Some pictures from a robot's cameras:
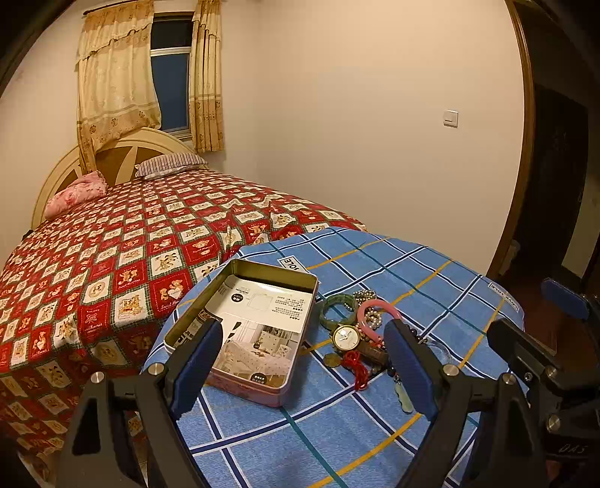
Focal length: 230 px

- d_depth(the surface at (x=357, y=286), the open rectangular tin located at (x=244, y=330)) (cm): 10.0
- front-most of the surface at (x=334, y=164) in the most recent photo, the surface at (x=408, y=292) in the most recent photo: surface at (x=408, y=292) in the most recent photo
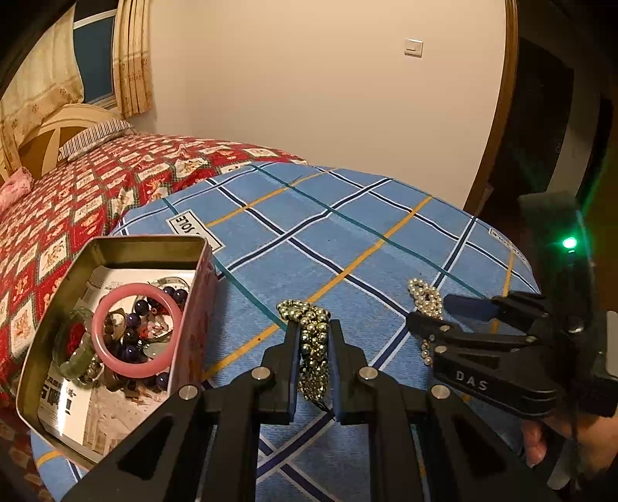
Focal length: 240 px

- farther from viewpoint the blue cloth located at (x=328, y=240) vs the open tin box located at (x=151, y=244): blue cloth
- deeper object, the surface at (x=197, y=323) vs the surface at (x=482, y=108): surface at (x=482, y=108)
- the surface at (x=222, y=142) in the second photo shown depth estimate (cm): 62.5
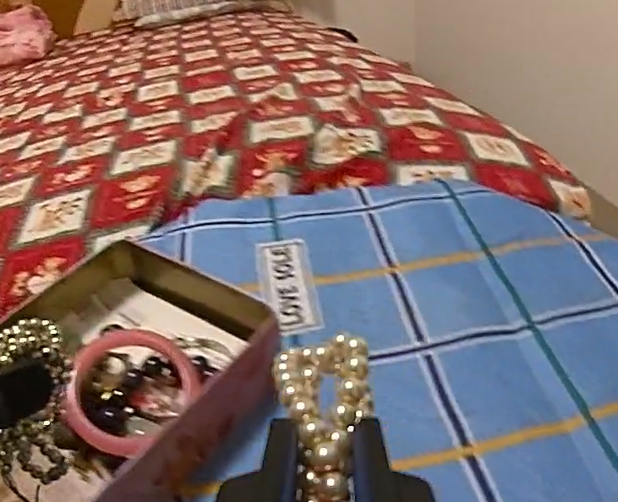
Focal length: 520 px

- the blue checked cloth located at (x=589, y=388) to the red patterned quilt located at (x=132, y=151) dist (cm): 57.6
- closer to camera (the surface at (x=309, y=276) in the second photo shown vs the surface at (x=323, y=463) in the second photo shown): surface at (x=323, y=463) in the second photo shown
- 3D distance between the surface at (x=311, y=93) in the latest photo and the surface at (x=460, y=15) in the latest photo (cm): 153.0
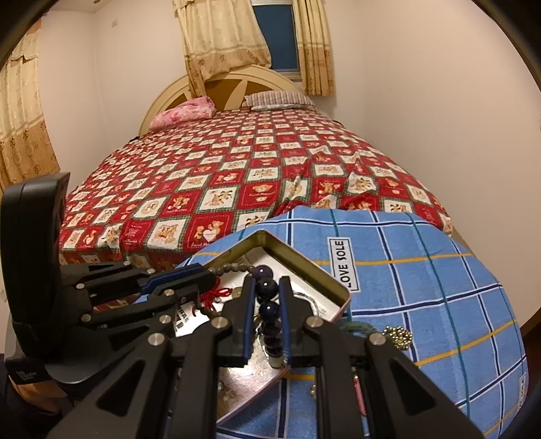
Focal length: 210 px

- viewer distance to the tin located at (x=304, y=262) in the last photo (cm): 24.7
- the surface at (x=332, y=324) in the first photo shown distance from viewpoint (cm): 31.4
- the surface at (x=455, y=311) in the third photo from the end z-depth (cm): 18.7
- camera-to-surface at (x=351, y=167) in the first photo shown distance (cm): 155.5
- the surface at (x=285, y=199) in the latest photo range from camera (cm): 41.7
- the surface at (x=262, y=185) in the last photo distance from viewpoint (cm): 47.2
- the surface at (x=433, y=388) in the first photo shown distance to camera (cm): 6.1
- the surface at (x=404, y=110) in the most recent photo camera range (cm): 121.6
